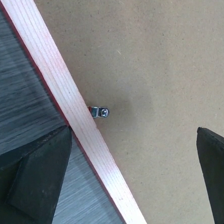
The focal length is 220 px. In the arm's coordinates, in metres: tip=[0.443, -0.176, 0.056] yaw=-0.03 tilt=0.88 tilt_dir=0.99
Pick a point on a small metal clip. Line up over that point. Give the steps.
Small metal clip: pixel (98, 111)
Spot straight below the gripper: (117, 123)
Error right in the picture ≈ -0.015 m
Error up in the picture ≈ 0.012 m
Picture right, in the arm's axes = (cos(yaw), sin(yaw)) = (cos(-0.03), sin(-0.03)) = (1.000, -0.030)
Picture up, in the arm's axes = (-sin(yaw), cos(yaw)) = (0.030, 1.000)
Move = error right · picture right + error up · picture up = -0.015 · (1.000, -0.030) + 0.012 · (0.030, 1.000) = (-0.015, 0.012) m
Goal = tip + move = (0.443, -0.176) + (-0.015, 0.012) = (0.428, -0.164) m
Distance to move = √((-0.015)² + 0.012²) = 0.019 m
Lined up to begin with (within 0.02 m)? 0.019 < 0.02, so yes
